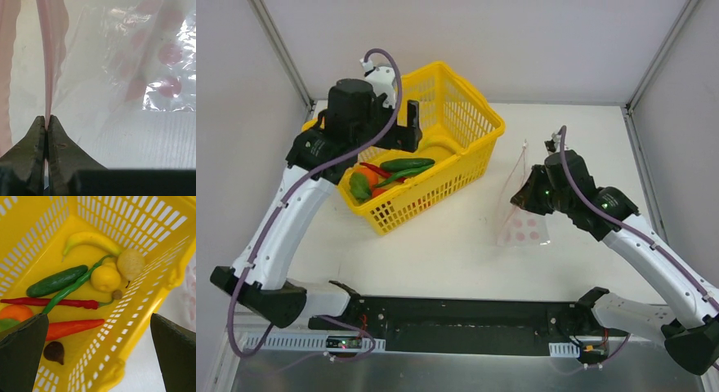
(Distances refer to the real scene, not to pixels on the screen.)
A straight line from pixel column 19, row 43 to pixel column 180, row 111 would be two hundred sixty millimetres long.
Of pixel column 120, row 6 and pixel column 19, row 43, the one sitting further away is pixel column 19, row 43.
Relative to the camera, pixel column 166, row 76 sits at a depth of three hundred twenty-seven millimetres.
Pixel column 133, row 100 sits three hundred forty-six millimetres from the camera.
